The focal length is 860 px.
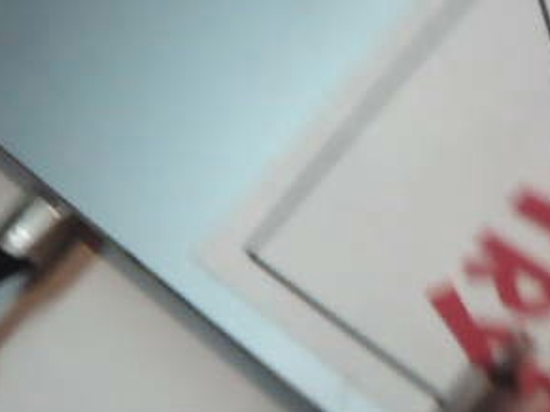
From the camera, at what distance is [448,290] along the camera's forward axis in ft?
0.486

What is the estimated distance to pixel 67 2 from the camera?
0.210m

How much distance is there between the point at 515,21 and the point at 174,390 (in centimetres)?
10.0

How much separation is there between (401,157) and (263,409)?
0.057 meters

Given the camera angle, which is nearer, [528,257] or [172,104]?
[528,257]

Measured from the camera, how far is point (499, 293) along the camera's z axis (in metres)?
0.145

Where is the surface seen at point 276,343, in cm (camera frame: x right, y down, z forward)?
(0.0, 2.5, 15.4)

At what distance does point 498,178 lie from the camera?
0.154 metres

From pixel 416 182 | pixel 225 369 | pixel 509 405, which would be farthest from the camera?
pixel 225 369

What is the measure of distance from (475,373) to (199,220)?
6.2 cm

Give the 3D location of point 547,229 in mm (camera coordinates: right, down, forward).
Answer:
(45, 4, 147)

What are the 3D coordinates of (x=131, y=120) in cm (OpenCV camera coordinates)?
(-3.2, -1.9, 18.8)

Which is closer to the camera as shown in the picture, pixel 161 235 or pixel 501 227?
pixel 501 227

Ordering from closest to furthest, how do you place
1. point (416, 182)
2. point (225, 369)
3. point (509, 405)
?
point (509, 405) → point (416, 182) → point (225, 369)

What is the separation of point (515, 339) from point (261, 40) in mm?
83

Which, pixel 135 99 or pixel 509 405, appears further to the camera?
pixel 135 99

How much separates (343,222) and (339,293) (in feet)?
0.046

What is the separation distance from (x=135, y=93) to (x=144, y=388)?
6.5 cm

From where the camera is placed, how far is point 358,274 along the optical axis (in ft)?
0.508

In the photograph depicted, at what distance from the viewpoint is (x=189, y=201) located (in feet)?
0.570

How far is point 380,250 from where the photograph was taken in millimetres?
155

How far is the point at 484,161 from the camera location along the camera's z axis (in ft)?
0.512

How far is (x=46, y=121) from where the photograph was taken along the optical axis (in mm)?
196
